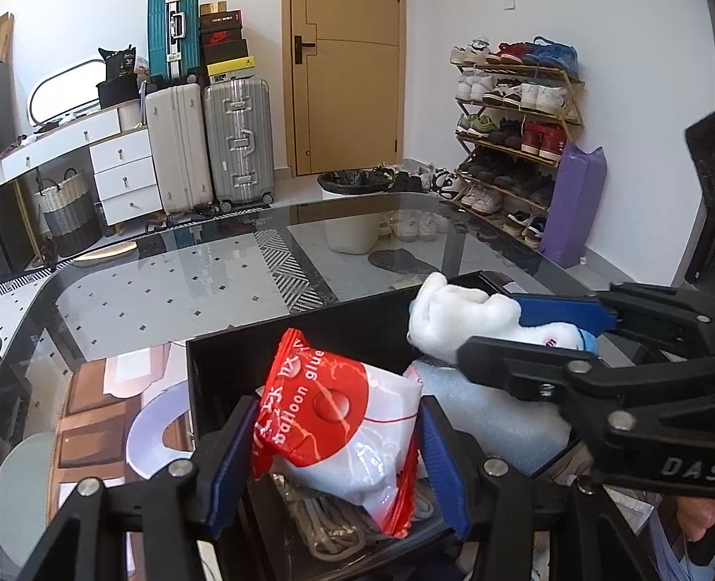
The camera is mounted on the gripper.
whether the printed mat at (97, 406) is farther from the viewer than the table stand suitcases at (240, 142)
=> no
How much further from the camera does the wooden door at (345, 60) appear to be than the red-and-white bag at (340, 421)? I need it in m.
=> 1.87 m
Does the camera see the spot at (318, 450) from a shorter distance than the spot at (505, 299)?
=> yes
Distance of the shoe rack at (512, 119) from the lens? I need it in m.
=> 1.43 m
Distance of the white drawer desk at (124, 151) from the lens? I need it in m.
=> 1.30 m
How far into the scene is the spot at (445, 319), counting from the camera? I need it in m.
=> 0.14 m
